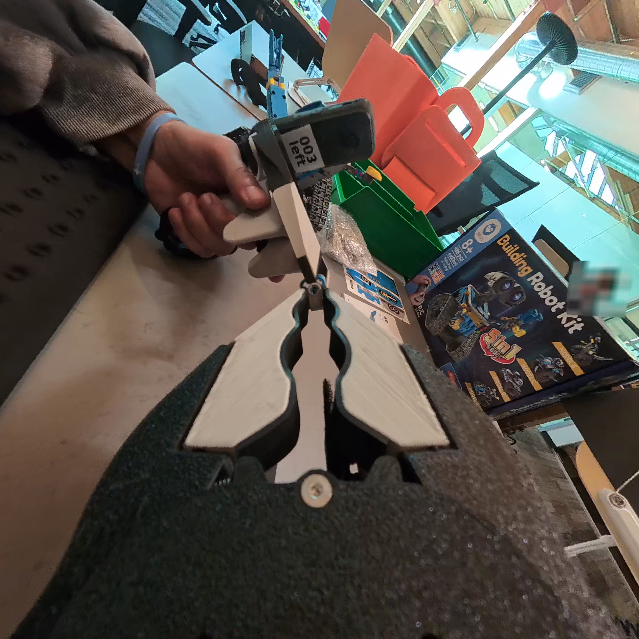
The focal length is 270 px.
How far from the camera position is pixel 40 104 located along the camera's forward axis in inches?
7.61

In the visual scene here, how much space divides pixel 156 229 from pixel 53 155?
80mm

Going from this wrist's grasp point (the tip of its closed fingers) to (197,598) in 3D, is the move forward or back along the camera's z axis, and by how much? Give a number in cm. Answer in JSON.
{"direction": "back", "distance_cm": 11.3}

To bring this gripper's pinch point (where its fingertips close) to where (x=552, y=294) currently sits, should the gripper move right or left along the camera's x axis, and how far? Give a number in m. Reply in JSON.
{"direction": "right", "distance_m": 0.325}

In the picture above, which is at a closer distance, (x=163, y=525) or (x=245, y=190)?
(x=163, y=525)

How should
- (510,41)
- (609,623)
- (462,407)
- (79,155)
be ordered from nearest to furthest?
(609,623), (462,407), (79,155), (510,41)

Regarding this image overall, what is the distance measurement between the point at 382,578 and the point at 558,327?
1.449 feet

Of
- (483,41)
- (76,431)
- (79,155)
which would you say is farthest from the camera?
(483,41)

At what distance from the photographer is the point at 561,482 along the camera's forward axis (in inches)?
103.66

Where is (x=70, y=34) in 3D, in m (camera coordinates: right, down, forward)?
(-0.176, -0.201, 0.189)

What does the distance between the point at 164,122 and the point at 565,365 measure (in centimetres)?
50.1

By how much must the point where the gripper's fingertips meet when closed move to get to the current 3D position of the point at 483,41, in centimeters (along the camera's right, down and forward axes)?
(289.3, -488.5, 457.8)

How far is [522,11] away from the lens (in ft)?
13.557

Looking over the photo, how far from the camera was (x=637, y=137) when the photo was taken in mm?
3233

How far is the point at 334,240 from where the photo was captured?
0.424m

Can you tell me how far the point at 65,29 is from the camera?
7.35 inches

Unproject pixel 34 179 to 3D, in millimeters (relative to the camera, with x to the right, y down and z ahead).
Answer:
(-196, -96, 184)

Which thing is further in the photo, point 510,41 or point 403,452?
point 510,41

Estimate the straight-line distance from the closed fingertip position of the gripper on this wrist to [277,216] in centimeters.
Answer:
6.3

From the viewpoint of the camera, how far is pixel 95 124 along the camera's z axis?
204 millimetres

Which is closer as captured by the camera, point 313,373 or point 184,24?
point 313,373

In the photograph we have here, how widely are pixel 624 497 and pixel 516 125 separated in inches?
261.48

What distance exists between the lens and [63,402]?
0.150 metres

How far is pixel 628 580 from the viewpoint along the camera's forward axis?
7.321 ft

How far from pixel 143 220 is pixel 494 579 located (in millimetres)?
316

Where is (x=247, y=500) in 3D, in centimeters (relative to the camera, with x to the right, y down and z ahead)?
(-1.4, 3.4, 5.0)

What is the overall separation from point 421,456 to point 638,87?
5907 millimetres
